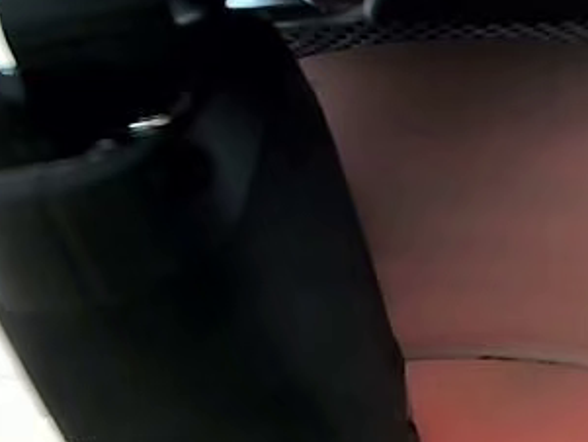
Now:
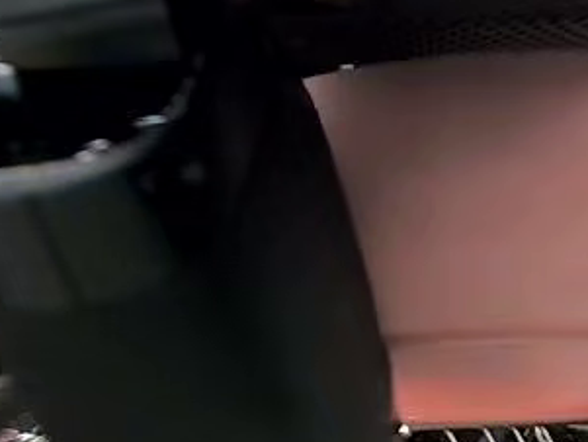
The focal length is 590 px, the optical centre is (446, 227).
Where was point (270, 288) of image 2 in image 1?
on the gripper
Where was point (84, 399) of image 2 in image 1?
on the gripper
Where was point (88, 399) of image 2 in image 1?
on the gripper
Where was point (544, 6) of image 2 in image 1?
on the gripper
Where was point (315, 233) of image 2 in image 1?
on the gripper
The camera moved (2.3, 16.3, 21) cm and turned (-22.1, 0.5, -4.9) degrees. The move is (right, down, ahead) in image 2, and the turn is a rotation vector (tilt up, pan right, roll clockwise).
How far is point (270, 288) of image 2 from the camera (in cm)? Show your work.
In image 1: it moves with the camera, so can't triangulate
Depth ≈ 5.7 cm
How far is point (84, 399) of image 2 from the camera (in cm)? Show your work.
In image 1: it moves with the camera, so can't triangulate
Depth ≈ 5.6 cm
